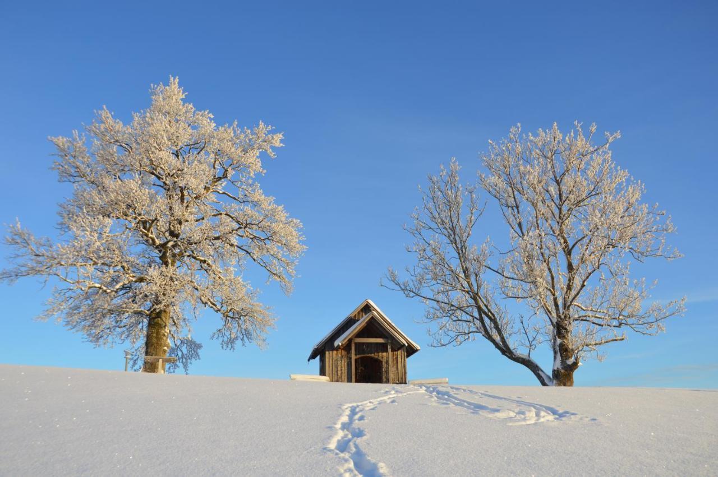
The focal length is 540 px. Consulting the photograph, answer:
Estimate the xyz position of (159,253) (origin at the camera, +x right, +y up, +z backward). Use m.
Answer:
(-7.17, -0.54, -19.33)

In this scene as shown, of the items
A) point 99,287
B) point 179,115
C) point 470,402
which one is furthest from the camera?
point 179,115

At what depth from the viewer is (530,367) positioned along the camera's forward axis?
20.8 metres

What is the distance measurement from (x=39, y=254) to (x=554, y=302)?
59.3ft

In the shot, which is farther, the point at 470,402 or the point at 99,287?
the point at 99,287

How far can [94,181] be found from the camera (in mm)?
19453

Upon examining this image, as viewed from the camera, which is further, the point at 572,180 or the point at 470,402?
the point at 572,180

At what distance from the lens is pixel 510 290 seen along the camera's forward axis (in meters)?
20.3

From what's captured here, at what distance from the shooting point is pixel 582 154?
21797 mm

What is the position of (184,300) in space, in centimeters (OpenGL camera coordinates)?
(-582, -206, -1800)

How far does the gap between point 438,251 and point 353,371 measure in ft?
19.6

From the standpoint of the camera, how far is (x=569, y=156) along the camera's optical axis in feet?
71.0

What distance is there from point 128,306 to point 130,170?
498 cm

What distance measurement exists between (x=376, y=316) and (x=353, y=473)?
16.8 metres

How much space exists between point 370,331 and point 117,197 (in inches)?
435

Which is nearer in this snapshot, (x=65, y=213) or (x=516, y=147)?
(x=65, y=213)

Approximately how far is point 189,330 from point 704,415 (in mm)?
15872

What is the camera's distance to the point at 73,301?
699 inches

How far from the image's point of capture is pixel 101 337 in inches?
743

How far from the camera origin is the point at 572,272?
20.0 meters

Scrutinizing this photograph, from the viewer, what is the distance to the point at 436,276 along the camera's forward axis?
22.0m

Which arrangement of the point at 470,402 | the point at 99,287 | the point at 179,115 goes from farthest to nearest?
the point at 179,115 > the point at 99,287 > the point at 470,402

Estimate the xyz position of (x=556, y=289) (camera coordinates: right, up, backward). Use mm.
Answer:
(7408, -1912, -20188)
